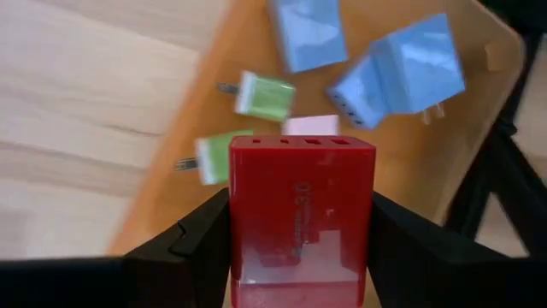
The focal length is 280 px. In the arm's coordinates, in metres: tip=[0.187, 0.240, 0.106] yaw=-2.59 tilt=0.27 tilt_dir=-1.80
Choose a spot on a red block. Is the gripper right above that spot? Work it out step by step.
Red block: pixel (302, 175)
Going straight down, the gripper lands at: (298, 199)
Offset right in the image ≈ -0.006 m
Offset up in the image ≈ 0.017 m
Image right, in the arm's axes = (cos(yaw), sin(yaw)) = (cos(-2.59), sin(-2.59)) = (-0.852, -0.524)
Image up, in the arm's axes = (-sin(yaw), cos(yaw)) = (0.524, -0.852)
Move = offset right × image right + offset up × image up = -0.006 × (-0.852, -0.524) + 0.017 × (0.524, -0.852) = (0.014, -0.011) m
Goal = tip + move = (0.187, 0.240) + (0.014, -0.011) = (0.201, 0.229) m
Length of the move = √(0.014² + (-0.011)²) = 0.018 m
Lined up (within 0.02 m)? 0.018 < 0.02, so yes
